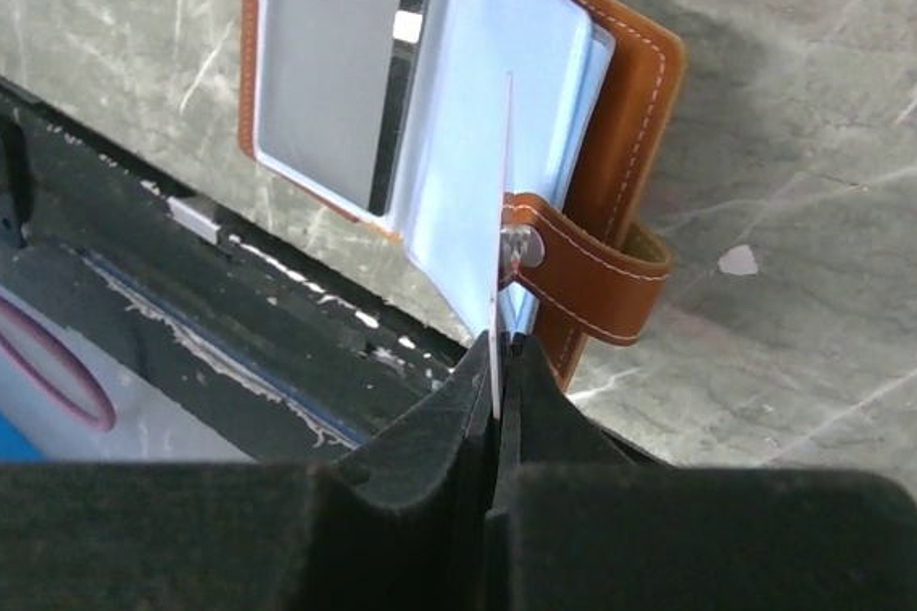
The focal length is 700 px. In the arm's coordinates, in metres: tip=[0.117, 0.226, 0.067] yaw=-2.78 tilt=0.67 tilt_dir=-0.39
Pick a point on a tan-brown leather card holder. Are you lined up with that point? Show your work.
Tan-brown leather card holder: pixel (597, 279)
Where the gripper would land if lowered vertically: (621, 249)
Offset right in the image ~ 0.016 m (as if seen from straight overhead; perspective puts the point's pixel left of the landing spot)
Offset up in the image ~ 0.016 m (as if seen from straight overhead; perspective puts the point's pixel below the landing spot)
Image right, in the arm's axes = (cos(yaw), sin(yaw)) = (cos(-2.78), sin(-2.78)) = (-0.935, -0.354)
Image up, in the arm's axes = (-sin(yaw), cos(yaw)) = (0.354, -0.935)
Move = offset right * image right + offset up * image up = 0.016 * (-0.935, -0.354) + 0.016 * (0.354, -0.935) = (-0.009, -0.021) m
Target = tip + move = (0.117, 0.226) + (-0.009, -0.021) = (0.108, 0.205) m
Length of the move = sqrt((-0.009)**2 + (-0.021)**2) = 0.023 m
Lined up (within 0.02 m)? 0.023 >= 0.02, so no
